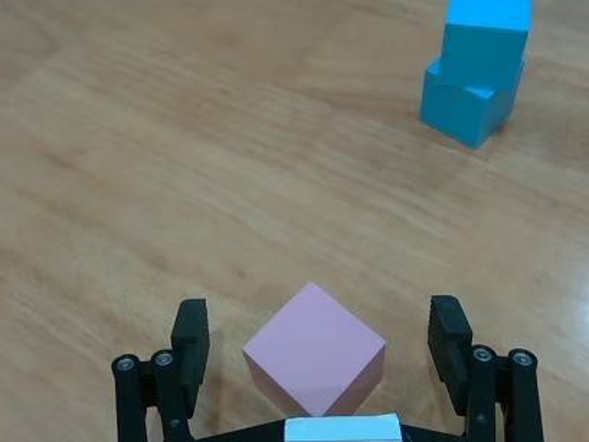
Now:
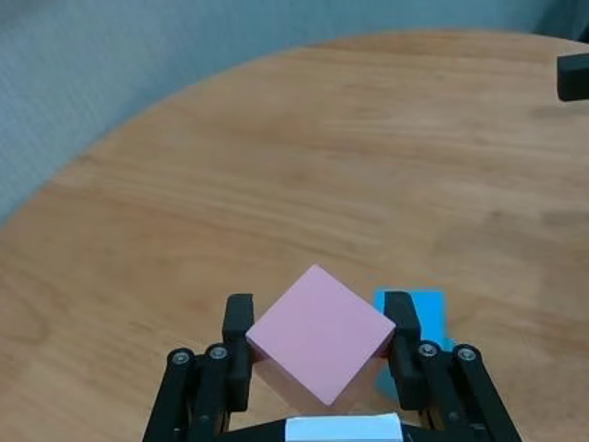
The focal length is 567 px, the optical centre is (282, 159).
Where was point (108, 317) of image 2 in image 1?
[126, 41]
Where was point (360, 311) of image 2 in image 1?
moved
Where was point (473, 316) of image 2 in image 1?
[531, 73]
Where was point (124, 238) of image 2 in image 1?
out of view
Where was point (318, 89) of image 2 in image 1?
out of view
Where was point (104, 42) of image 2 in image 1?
out of view
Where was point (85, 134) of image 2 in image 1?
out of view
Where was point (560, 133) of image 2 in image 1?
out of view
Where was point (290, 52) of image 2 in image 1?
out of view
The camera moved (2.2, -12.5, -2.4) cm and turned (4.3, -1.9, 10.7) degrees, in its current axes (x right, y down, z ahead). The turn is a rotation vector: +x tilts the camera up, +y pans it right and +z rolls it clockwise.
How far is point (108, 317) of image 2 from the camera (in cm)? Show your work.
Match in image 1: (126, 41)
Lens distortion: small
Without the rotation = (126, 41) rotated by (-4.3, 1.9, -10.7) degrees = (133, 114)
Shift in y = 114 − 317 = -203 px
Pixels from centre = 114 − 159 = -45 px
Depth = (focal length × move down − pixels from centre × move ahead) ÷ shift = (567 × (-12.5) − (-45) × (-2.4)) ÷ (-203) = (-7087.5 − 108) ÷ (-203) = -7195.5 ÷ (-203) = 35.4 cm
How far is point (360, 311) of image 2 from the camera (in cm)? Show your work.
Match in image 1: it moved, so can't triangulate
Estimated depth ≈ 15.4 cm
